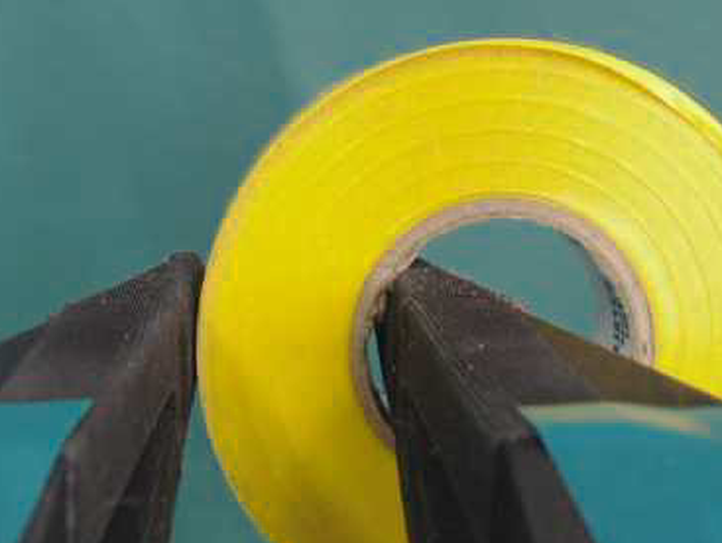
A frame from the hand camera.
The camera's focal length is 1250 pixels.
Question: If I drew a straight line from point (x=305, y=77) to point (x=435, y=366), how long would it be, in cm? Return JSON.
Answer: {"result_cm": 12.9}

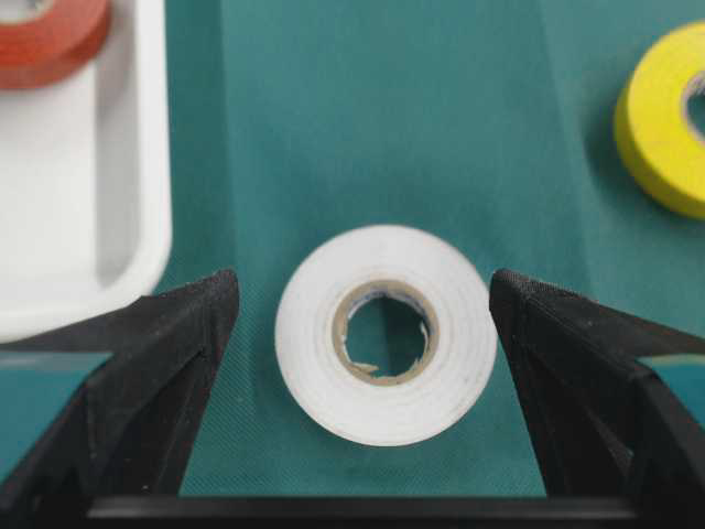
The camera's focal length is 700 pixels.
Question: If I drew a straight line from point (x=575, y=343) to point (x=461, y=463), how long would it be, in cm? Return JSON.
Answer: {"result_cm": 14.5}

